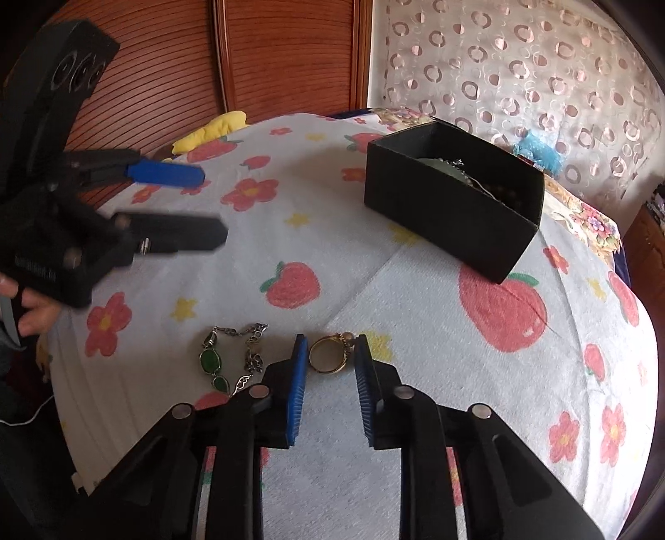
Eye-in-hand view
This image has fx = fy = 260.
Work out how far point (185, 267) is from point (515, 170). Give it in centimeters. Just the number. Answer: 30.2
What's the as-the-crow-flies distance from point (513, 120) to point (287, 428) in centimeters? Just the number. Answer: 212.2
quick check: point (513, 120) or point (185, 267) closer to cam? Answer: point (185, 267)
